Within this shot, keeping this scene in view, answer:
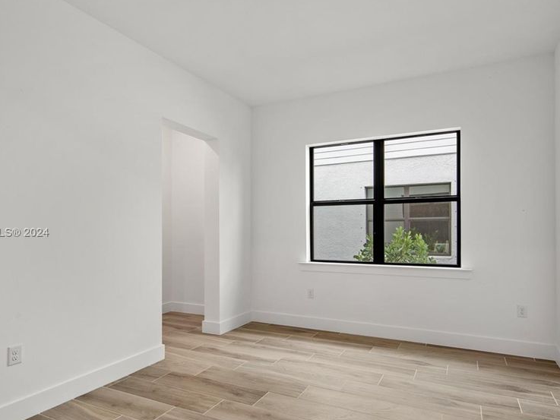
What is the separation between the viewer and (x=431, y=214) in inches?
143

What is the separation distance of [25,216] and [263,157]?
2.64m

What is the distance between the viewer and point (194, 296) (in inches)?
198

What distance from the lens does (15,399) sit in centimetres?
214

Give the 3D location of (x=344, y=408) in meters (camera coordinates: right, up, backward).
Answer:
(0.40, -1.23, -2.18)

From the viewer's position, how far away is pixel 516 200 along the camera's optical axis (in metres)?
3.13

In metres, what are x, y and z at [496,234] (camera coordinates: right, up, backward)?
(1.94, -0.22, -3.19)

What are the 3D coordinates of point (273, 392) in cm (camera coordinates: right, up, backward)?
(-4, -124, -245)

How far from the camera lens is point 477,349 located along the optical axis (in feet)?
10.4

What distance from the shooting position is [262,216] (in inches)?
175

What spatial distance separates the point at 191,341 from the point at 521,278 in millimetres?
3118

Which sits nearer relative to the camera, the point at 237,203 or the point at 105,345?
the point at 105,345

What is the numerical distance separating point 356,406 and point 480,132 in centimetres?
260

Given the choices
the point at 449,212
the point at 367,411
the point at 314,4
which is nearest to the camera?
the point at 367,411

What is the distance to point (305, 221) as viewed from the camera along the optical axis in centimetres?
418

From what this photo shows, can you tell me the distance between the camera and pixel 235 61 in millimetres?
3399

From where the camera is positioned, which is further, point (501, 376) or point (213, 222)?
point (213, 222)

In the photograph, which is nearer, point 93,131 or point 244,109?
point 93,131

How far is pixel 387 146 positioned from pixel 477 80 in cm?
100

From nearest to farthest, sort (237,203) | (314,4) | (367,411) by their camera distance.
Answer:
(367,411)
(314,4)
(237,203)

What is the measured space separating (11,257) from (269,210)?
8.62 ft

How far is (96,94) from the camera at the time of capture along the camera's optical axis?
2721 millimetres

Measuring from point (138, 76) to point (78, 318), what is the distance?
186cm
